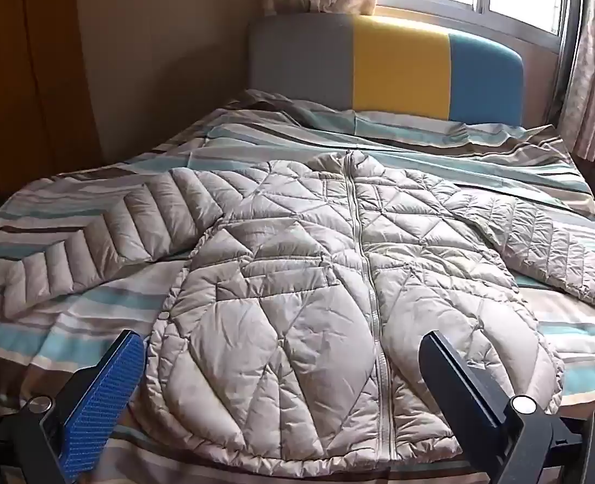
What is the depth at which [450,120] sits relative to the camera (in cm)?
114.2

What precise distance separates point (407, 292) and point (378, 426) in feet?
0.559

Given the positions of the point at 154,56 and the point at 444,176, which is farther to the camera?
the point at 154,56

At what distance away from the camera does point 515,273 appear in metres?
0.499

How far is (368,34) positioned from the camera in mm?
1026

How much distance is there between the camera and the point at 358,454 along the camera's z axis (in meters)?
0.242

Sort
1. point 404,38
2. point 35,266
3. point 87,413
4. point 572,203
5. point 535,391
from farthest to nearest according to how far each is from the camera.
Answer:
point 404,38
point 572,203
point 35,266
point 535,391
point 87,413

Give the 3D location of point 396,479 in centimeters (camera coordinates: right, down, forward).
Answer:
(9.8, 22.8, 25.6)

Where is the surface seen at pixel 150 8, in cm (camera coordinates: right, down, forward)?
(-66.2, -107.7, 116.9)

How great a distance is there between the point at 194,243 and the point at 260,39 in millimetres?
922

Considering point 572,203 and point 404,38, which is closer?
point 572,203

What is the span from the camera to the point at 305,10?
3.522 feet

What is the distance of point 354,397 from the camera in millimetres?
290

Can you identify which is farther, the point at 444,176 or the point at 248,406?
the point at 444,176

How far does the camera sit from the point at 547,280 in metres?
0.474

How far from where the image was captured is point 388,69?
107.1 centimetres

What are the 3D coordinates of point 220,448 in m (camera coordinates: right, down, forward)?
(-0.067, 0.184, 0.254)

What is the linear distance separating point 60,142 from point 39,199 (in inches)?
36.61

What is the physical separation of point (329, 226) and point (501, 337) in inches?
11.56

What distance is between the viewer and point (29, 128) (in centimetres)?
104.7

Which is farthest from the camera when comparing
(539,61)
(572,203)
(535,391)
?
(539,61)

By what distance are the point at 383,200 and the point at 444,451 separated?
455 mm

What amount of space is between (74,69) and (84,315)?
1.528 m
